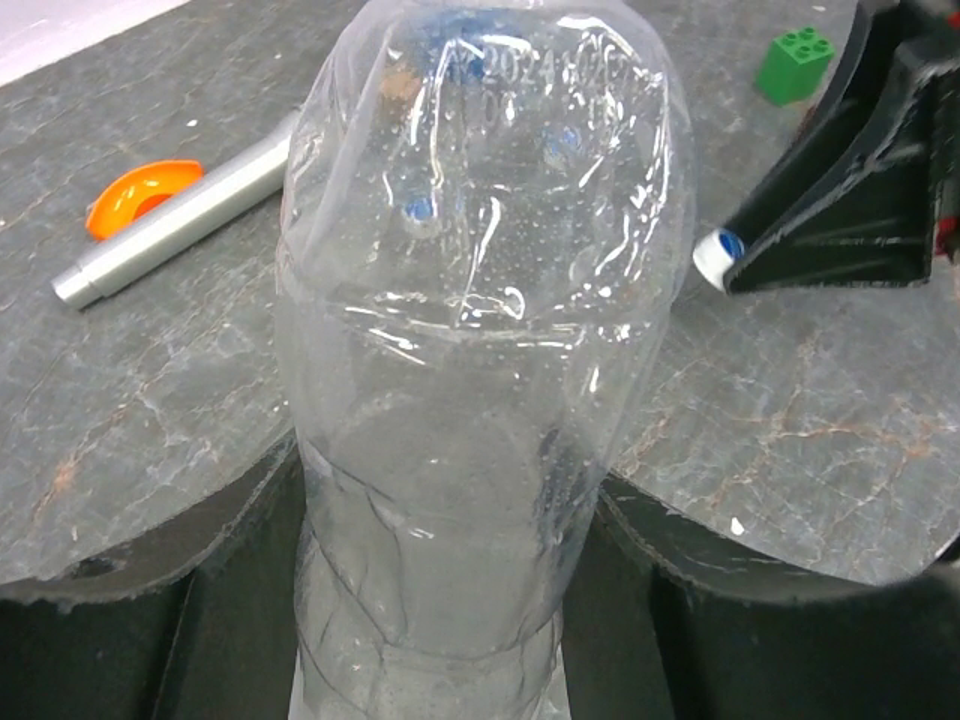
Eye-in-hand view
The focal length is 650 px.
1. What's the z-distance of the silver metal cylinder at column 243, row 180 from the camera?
17 in or so.
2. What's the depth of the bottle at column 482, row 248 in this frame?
4 in from the camera.
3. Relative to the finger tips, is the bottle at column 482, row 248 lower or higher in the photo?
In the photo, the bottle at column 482, row 248 appears higher than the finger tips.
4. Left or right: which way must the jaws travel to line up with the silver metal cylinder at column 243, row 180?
Pretty sure it's left.
